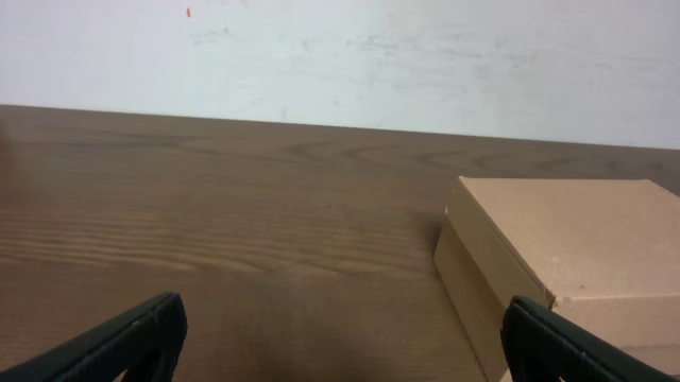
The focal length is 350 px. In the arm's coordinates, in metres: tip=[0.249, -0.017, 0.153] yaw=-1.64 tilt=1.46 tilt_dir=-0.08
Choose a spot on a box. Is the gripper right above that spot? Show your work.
Box: at (567, 243)
Spot straight below the gripper: below the image
Offset right in the image ≈ 0.155 m
Offset up in the image ≈ 0.111 m
Image right, in the arm's axes = (cos(yaw), sin(yaw)) = (cos(-1.64), sin(-1.64)) = (-0.069, -0.998)
Image up, in the arm's axes = (-sin(yaw), cos(yaw)) = (0.998, -0.069)
Move = offset right × image right + offset up × image up = 0.155 × (-0.069, -0.998) + 0.111 × (0.998, -0.069) = (0.100, -0.162) m
Goal = tip + move = (0.249, -0.017) + (0.100, -0.162) = (0.349, -0.179) m
Distance to move = √(0.100² + (-0.162)²) = 0.190 m
Lined up (within 0.02 m)? 0.190 ≥ 0.02, so no
